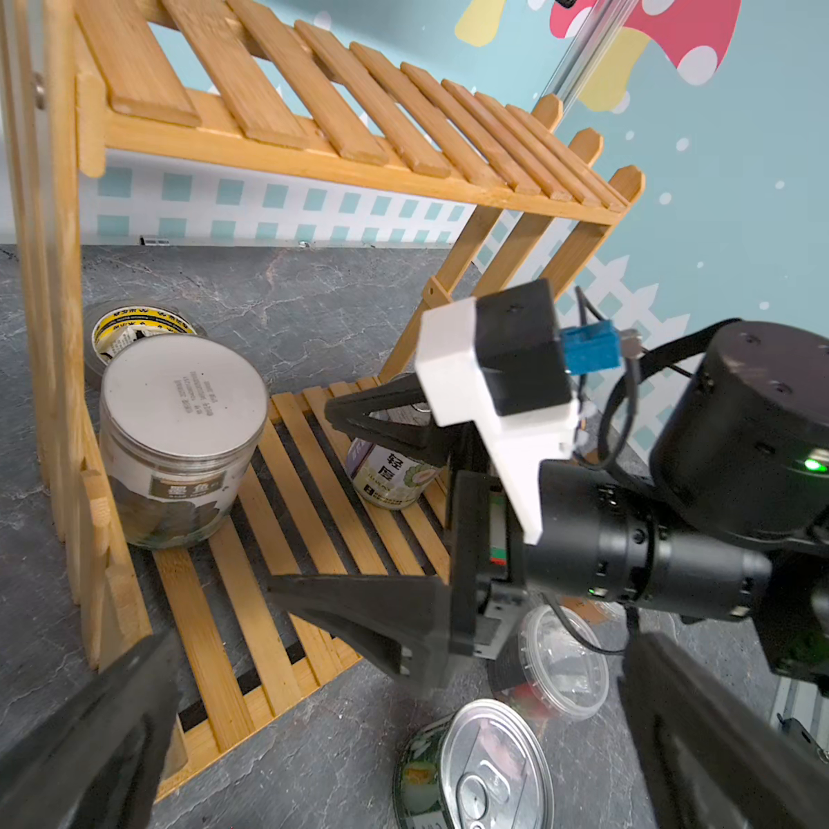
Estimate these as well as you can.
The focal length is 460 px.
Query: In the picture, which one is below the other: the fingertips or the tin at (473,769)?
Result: the tin at (473,769)
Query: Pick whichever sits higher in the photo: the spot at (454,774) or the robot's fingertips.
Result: the robot's fingertips
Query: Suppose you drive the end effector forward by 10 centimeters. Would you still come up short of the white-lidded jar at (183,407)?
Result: yes
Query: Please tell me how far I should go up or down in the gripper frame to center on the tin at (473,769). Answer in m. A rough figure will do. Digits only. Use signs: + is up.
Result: -0.20
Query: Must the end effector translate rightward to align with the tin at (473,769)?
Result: yes
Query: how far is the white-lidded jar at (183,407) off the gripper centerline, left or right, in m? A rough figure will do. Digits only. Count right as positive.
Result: -0.11
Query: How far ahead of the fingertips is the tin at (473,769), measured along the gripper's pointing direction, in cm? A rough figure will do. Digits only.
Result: 8
